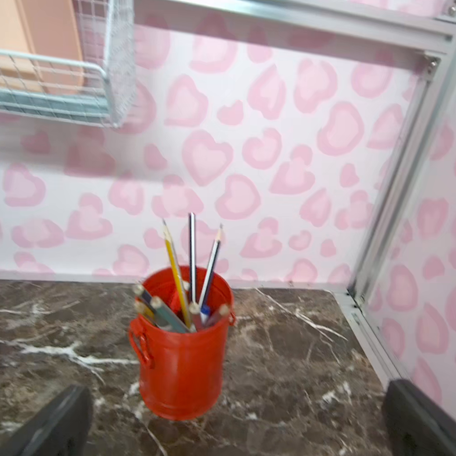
Operator: Distance of the red pen pot at (179, 359) from the gripper fingertips?
Robot: 18.7 centimetres
